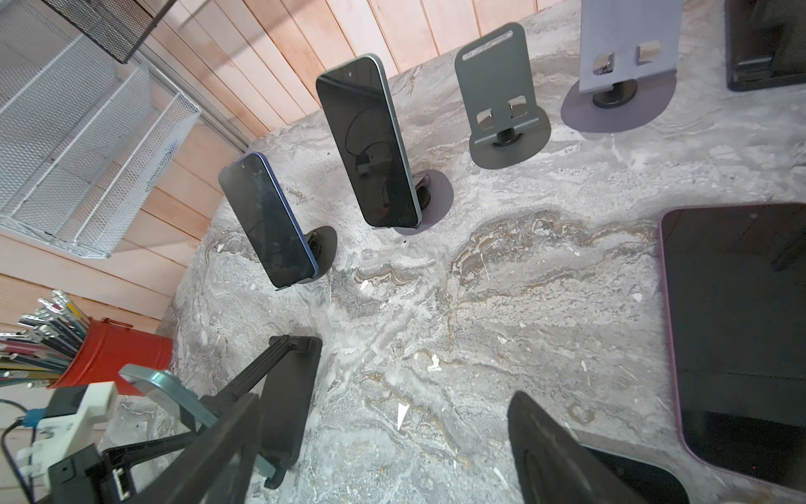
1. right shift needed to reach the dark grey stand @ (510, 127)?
Yes.
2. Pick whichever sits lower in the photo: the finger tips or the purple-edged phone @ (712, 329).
The finger tips.
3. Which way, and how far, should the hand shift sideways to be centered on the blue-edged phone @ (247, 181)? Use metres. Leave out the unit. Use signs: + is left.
0.161
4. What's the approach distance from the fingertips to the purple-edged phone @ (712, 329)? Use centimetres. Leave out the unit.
7.0
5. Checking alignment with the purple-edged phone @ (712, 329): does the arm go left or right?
right
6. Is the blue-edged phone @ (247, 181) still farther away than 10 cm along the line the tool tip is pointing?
Yes.
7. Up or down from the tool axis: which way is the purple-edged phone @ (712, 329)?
down
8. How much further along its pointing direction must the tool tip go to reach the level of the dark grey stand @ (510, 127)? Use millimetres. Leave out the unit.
229
